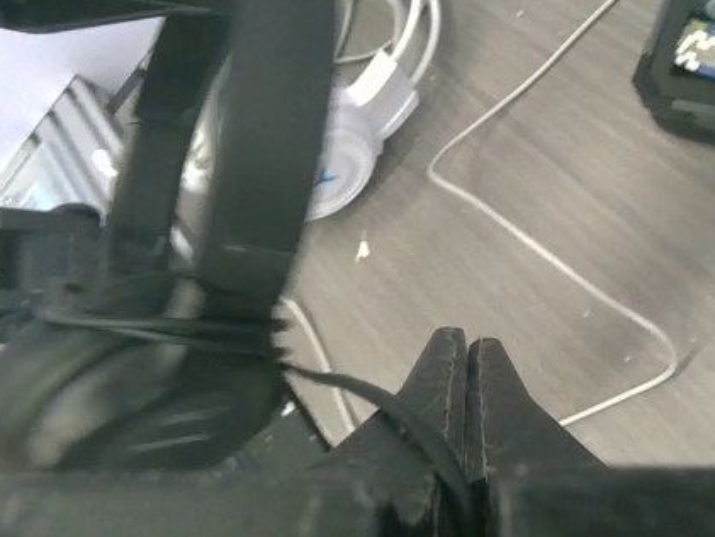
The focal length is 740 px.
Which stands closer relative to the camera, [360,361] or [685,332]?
[685,332]

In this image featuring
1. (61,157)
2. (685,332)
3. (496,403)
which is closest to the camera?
(496,403)

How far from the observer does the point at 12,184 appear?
2.574 ft

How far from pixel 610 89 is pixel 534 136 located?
0.054 meters

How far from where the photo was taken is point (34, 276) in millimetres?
477

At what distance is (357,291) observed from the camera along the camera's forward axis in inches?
19.63

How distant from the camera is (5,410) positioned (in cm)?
18.4

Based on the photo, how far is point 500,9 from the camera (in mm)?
483

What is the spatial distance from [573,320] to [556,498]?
386 millimetres

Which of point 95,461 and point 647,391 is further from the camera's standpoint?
point 647,391

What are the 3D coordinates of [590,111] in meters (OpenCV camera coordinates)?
(0.140, -0.095, 0.425)

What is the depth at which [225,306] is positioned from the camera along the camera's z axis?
0.592 ft

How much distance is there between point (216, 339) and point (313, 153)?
50 millimetres

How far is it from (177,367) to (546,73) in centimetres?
34.4

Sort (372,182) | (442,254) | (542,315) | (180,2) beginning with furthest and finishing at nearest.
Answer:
1. (372,182)
2. (442,254)
3. (542,315)
4. (180,2)

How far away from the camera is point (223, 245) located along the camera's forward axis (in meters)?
0.172

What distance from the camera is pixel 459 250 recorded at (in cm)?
45.8

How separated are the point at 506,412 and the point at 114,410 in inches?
4.41

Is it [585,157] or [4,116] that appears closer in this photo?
[585,157]

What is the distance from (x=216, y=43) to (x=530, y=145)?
0.771 feet

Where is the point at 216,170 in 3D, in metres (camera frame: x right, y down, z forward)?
(-0.030, -0.021, 0.167)

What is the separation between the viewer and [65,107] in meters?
0.768

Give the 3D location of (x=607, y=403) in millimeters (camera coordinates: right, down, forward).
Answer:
(133, 72, 377)
